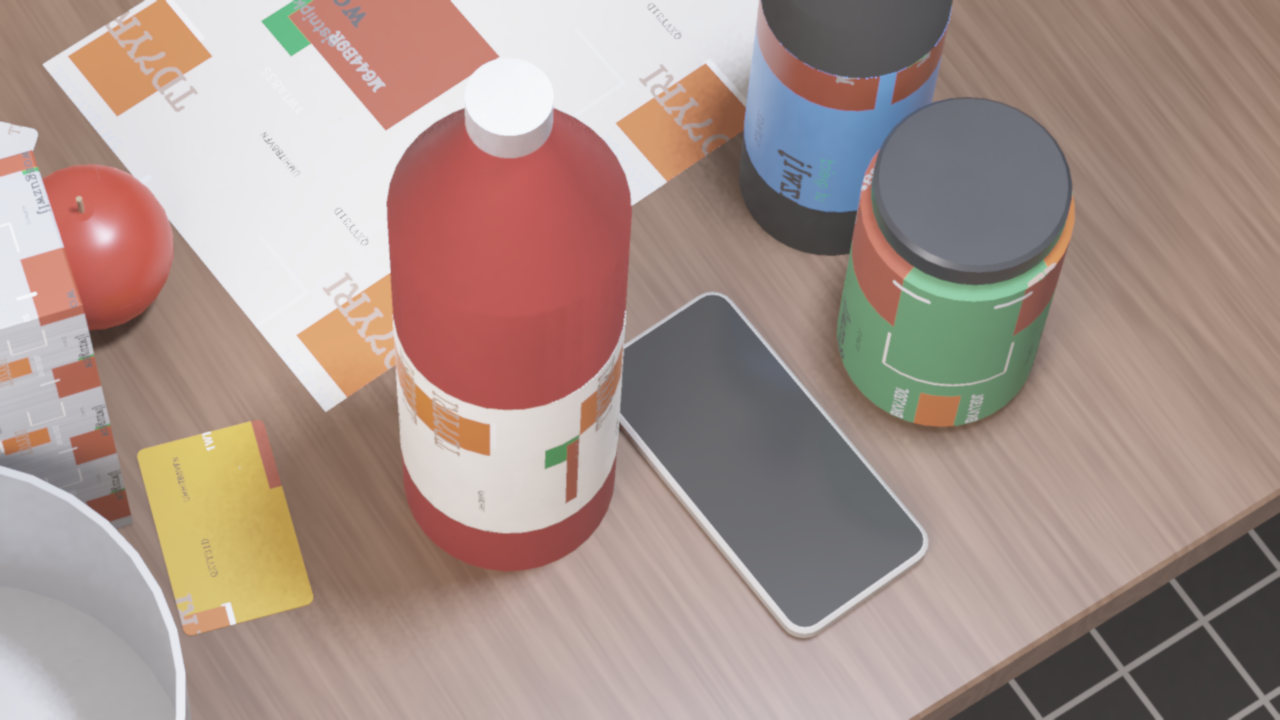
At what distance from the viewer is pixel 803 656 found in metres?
1.482

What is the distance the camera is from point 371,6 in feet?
5.280

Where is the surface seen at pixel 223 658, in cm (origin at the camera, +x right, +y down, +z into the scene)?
(-16.8, 12.1, 147.3)

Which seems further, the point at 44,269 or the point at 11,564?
the point at 11,564

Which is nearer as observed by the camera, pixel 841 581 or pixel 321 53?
pixel 841 581

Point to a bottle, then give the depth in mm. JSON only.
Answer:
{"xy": [509, 322], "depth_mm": 1289}

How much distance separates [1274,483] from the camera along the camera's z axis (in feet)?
4.994

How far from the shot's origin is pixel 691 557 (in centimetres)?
149.9

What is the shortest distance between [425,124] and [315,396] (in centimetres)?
13.8

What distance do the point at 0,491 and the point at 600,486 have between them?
0.786 ft

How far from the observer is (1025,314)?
4.746ft

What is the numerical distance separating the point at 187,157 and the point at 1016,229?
1.245 ft

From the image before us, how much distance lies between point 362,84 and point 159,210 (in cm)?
12.7

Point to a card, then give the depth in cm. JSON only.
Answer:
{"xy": [224, 527], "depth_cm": 149.7}

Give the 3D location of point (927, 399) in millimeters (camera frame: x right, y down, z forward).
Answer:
(118, 16, 1500)

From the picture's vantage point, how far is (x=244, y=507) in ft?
4.926

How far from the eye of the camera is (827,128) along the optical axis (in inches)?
57.69

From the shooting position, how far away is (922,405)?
150.6 cm

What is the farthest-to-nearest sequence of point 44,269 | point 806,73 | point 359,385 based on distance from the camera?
1. point 359,385
2. point 806,73
3. point 44,269
